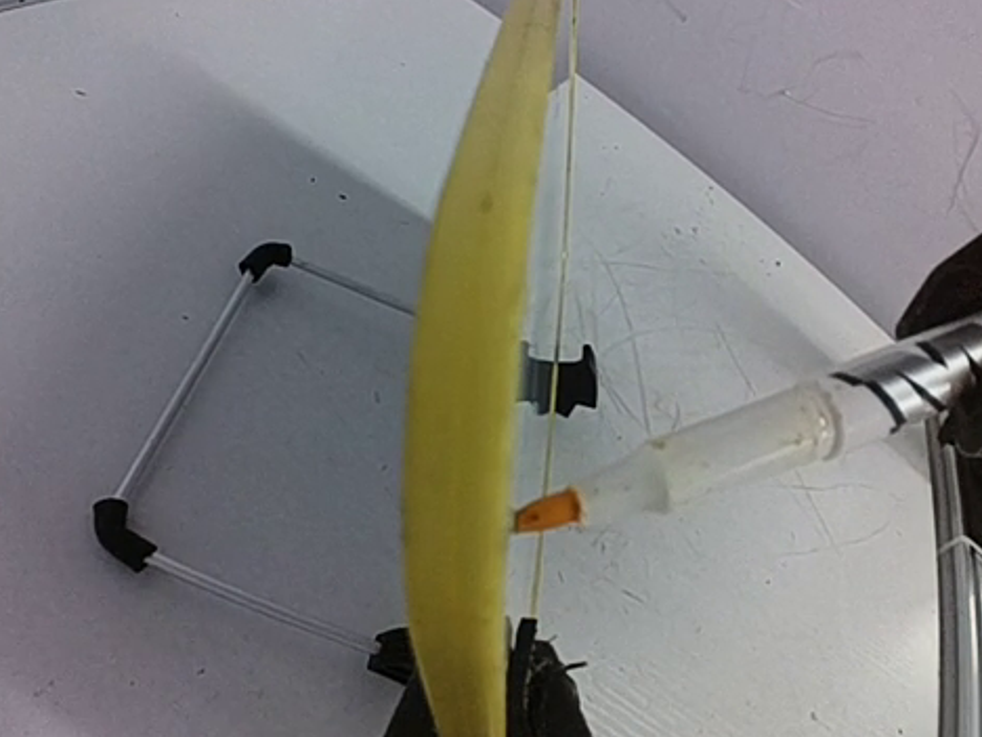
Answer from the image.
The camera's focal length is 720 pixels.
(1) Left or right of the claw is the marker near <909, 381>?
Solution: right
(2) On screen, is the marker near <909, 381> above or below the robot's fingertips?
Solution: above
